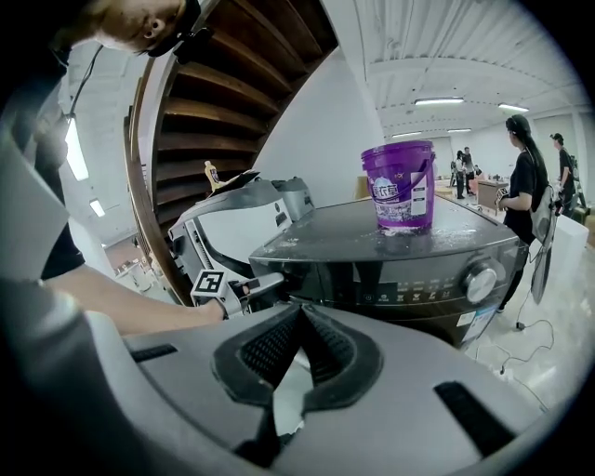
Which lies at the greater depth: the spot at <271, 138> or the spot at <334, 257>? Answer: The spot at <271, 138>.
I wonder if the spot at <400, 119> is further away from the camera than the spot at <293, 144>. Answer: Yes
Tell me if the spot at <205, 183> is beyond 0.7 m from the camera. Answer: Yes
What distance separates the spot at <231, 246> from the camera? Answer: The depth is 0.58 m.
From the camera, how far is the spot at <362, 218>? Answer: It's 0.40 m away.
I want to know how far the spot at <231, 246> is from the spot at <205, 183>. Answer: Roughly 1.37 m in a straight line.
